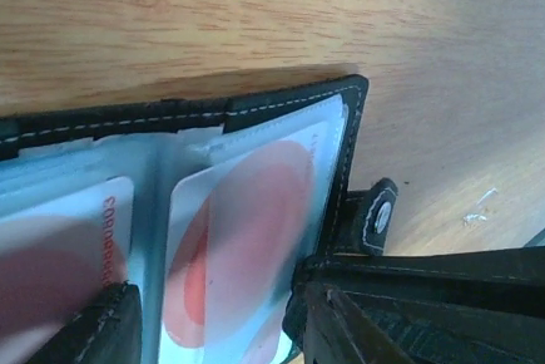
Q1. Operator check: the card holder near (135,177) left or right of TCP? Tell me briefly.
A1. Confirmed: left.

Q2. How much does the wrist need to advance for the fingertips to be even with the card holder near (135,177)? Roughly is fine. Tell me briefly.
A2. I'd say 5mm.

